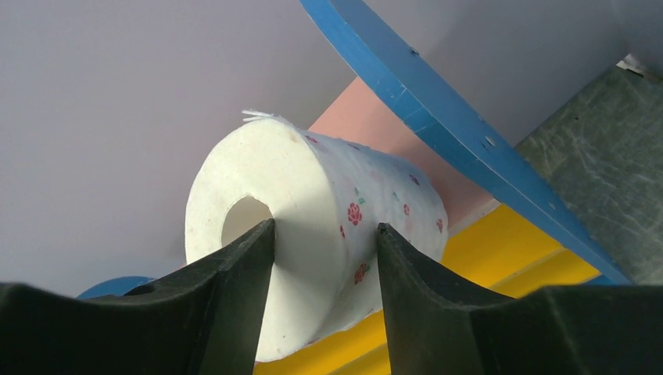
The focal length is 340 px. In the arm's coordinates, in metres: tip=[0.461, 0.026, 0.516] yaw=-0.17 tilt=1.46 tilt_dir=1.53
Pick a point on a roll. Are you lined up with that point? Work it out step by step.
Roll: pixel (295, 176)
Where the gripper would land if lowered vertically: (324, 228)
Error right in the image ~ 0.009 m, after correcting for the viewing angle (in raw pixels, the point is left of the landing spot)
Error up in the image ~ 0.014 m
Image right, in the arm's axes = (cos(yaw), sin(yaw)) = (cos(-0.17), sin(-0.17)) = (0.986, -0.169)
Image up, in the arm's axes = (-sin(yaw), cos(yaw)) = (0.169, 0.986)
Move = error right * image right + error up * image up = 0.009 * (0.986, -0.169) + 0.014 * (0.169, 0.986) = (0.011, 0.012) m
Target = tip + move = (0.461, 0.026) + (0.011, 0.012) = (0.472, 0.038) m
Distance to move = sqrt(0.011**2 + 0.012**2) = 0.016 m
Lined up (within 0.02 m)? 0.016 < 0.02, so yes
